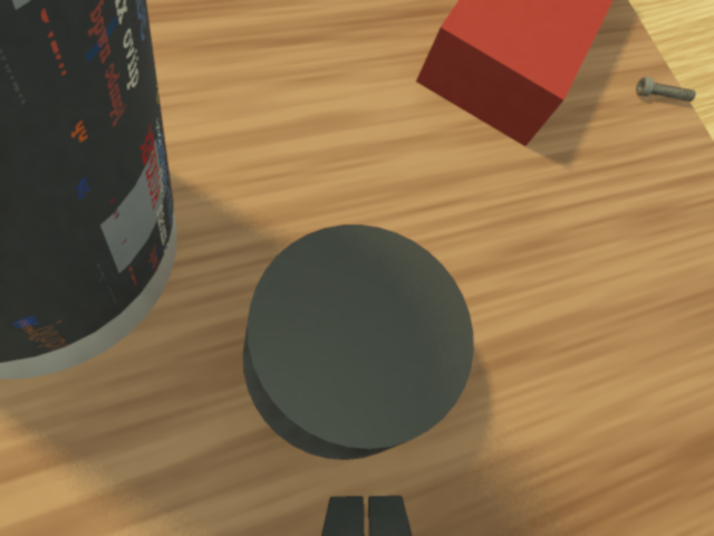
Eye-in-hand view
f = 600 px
Which is closest to the camera between the block at pixel (511, 58) and the bolt at pixel (663, 89)?
a) the bolt
b) the block
Answer:
b
Which is closest to the camera between the cap at pixel (356, 342) and the point at (244, 296)?
a) the point at (244, 296)
b) the cap at pixel (356, 342)
Answer:
b
Which is closest to the camera between the point at (621, 166) and the point at (451, 351)?
a) the point at (451, 351)
b) the point at (621, 166)
Answer:
a
Which is closest to the camera between the point at (436, 42) and the point at (420, 267)?
a) the point at (436, 42)
b) the point at (420, 267)
Answer:
b
Which is closest to the camera between the point at (712, 289) and the point at (366, 412)?
a) the point at (366, 412)
b) the point at (712, 289)
Answer:
a
Determine the distance from the block at pixel (511, 58) to the cap at pixel (356, 342).
a) 30 millimeters
b) 45 millimeters
c) 96 millimeters
d) 65 millimeters
Answer:
c
